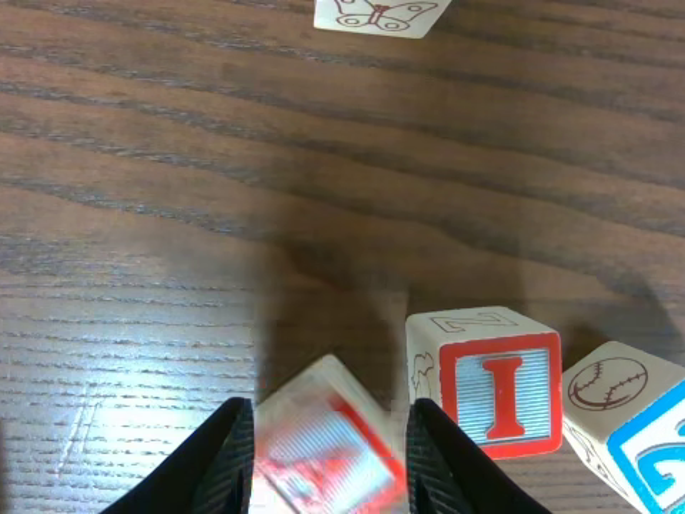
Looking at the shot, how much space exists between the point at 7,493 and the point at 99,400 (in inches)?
1.48

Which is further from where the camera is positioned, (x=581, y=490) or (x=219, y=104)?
(x=581, y=490)

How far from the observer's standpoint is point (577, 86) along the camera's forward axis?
135 mm

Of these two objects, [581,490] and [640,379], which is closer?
[640,379]

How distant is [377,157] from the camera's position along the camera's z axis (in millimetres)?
130

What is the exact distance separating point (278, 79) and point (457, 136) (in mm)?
52

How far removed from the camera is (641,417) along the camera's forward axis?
11.3cm

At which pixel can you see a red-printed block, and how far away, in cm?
(326, 457), 11.1 cm

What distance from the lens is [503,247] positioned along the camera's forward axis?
0.137m

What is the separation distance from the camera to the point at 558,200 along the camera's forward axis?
13.7cm

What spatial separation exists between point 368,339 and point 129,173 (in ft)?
0.265

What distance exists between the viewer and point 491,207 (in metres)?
0.135

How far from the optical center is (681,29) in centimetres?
13.7

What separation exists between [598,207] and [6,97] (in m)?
0.167

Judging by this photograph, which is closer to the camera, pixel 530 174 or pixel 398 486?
pixel 398 486

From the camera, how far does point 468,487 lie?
0.199ft

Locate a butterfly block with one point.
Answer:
(381, 12)

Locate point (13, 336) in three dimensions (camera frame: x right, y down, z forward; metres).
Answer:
(-0.090, 0.022, 0.123)

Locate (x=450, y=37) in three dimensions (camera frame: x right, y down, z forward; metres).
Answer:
(0.030, -0.061, 0.129)
